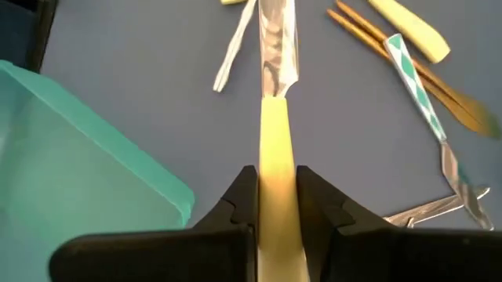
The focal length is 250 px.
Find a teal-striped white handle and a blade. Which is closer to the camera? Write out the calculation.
Teal-striped white handle: at (396, 48), depth ≈ 25.3 cm
Blade: at (279, 15), depth ≈ 11.9 cm
Depths: 11.9 < 25.3
Closer to the camera: blade
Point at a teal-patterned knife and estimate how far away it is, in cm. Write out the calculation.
Pixel: (456, 176)
Endpoints: (390, 37), (480, 226)
Apparent size = √((480 − 390)² + (226 − 37)²) = 209 px
Physical size ≈ 21.8 cm
Distance from the camera = focal length × physical size / apparent size = 250 × 21.8 / 209 = 26.1 cm
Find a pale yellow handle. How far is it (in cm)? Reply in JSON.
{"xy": [417, 30], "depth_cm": 24.9}
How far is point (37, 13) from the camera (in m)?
0.298
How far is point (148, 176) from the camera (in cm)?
25.0
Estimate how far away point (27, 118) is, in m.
0.306
